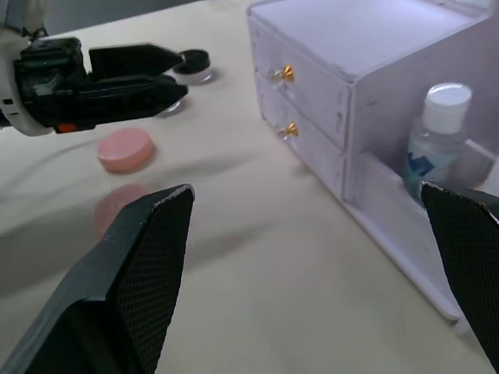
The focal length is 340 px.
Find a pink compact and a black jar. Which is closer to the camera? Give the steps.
Pink compact: pixel (126, 150), depth ≈ 32.4 cm
Black jar: pixel (191, 64), depth ≈ 43.2 cm
Depths: 32.4 < 43.2
Answer: pink compact
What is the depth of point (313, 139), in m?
0.265
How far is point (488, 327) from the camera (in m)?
0.072
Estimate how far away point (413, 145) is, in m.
0.197
